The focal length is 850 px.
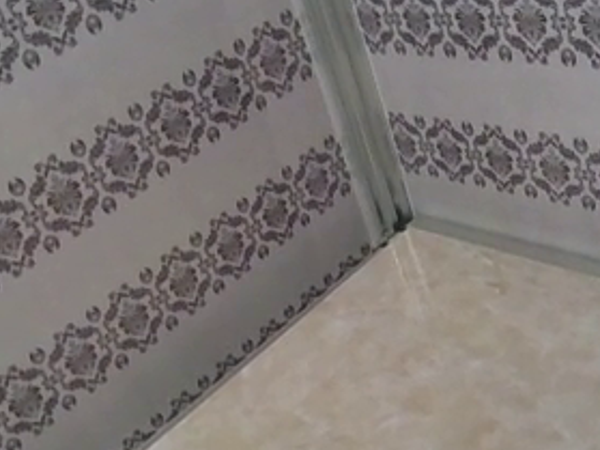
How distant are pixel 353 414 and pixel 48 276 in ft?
0.916

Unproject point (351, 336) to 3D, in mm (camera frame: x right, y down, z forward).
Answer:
(46, 101, 755)

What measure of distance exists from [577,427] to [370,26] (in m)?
0.422

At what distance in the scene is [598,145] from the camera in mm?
691

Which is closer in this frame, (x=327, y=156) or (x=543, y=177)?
(x=543, y=177)

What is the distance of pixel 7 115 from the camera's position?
0.665 m

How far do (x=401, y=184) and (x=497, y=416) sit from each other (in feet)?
1.155

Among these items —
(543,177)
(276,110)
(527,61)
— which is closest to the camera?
(527,61)

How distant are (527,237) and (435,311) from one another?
0.426 feet

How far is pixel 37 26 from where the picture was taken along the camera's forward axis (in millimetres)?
669

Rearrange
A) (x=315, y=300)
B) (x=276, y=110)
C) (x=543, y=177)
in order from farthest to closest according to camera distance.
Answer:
(x=315, y=300)
(x=276, y=110)
(x=543, y=177)

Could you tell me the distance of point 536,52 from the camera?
690 millimetres

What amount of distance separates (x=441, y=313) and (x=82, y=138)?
1.110 ft

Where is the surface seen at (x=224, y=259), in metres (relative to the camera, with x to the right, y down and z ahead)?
(-0.073, 0.035, 0.824)

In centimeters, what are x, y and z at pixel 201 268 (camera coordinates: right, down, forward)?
(-9.4, 4.2, 80.8)

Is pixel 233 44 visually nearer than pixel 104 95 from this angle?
No

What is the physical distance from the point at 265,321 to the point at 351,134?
0.211 meters

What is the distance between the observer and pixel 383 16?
0.799 metres

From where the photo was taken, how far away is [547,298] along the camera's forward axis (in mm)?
710

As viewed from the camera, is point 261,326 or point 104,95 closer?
point 104,95

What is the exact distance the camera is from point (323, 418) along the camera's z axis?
0.676m

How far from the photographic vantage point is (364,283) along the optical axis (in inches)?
32.20

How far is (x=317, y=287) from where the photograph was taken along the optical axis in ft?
2.980
